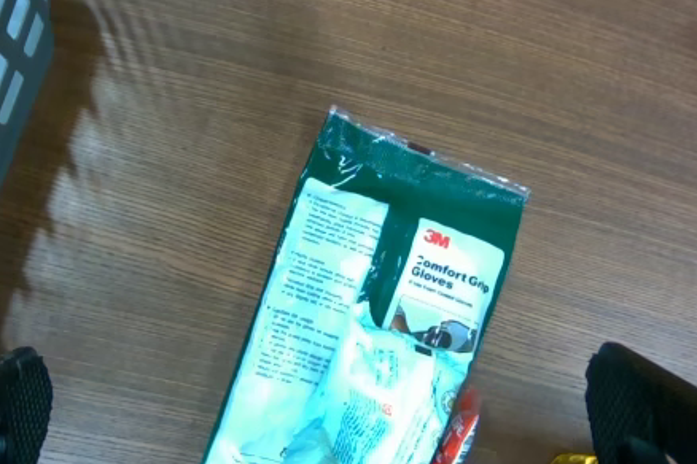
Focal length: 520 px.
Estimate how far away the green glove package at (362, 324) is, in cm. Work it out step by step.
Real size ≈ 12.4 cm
Opposite edges: (264, 291), (469, 361)
Apparent size = √((469 − 264)² + (361 − 291)²) = 217 px
Depth = focal length × real size / apparent size = 520 × 12.4 / 217 = 29.7 cm
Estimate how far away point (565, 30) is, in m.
0.352
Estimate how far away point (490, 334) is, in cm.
31.8
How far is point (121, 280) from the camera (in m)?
0.294
